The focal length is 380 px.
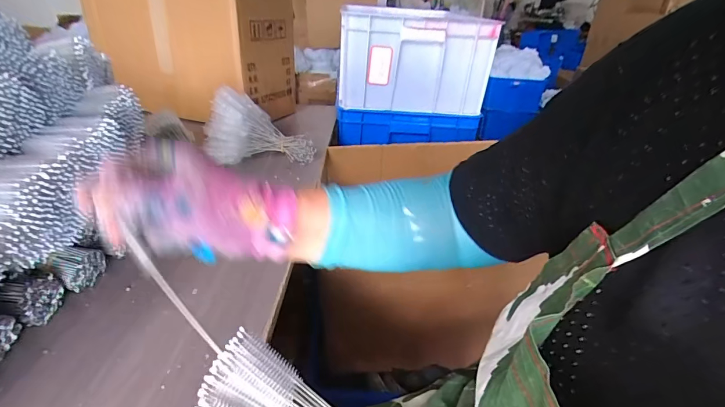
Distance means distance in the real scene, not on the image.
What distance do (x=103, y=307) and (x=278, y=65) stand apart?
776 millimetres

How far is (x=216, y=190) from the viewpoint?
249 mm

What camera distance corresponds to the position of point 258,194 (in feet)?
0.861

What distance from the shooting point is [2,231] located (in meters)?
0.304

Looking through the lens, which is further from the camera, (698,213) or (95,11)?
(95,11)

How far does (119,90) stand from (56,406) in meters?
0.375

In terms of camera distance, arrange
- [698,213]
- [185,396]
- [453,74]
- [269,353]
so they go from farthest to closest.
[453,74] > [185,396] > [269,353] > [698,213]

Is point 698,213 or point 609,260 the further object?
point 609,260

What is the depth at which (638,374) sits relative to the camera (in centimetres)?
17.6

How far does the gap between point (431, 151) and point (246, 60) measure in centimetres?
49.4

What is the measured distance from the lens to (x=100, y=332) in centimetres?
38.6

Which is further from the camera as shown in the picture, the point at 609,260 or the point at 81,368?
the point at 81,368

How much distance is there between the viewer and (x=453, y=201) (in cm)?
34.2

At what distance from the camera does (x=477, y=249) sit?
1.117ft

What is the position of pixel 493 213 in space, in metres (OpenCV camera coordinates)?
(0.104, 0.008, 0.302)

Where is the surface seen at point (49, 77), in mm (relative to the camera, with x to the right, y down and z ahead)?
(-361, -146, 426)

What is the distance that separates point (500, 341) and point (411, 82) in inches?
32.19

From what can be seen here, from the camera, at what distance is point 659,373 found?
0.557ft

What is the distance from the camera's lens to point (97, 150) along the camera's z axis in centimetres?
41.8

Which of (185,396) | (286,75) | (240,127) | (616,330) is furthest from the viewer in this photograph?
(286,75)

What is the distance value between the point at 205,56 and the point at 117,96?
657mm

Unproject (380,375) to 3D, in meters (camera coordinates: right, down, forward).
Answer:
(0.040, 0.392, 0.865)

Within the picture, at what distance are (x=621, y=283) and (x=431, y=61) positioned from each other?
32.55 inches
